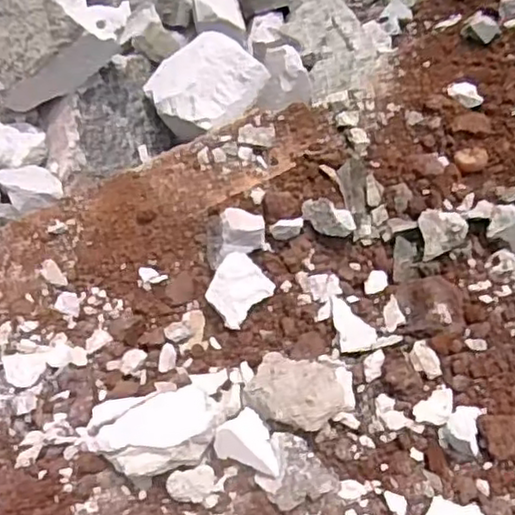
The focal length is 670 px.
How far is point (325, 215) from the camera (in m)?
0.860
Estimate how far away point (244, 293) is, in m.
0.825
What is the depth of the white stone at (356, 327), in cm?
80.6
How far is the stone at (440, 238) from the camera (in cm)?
85.2
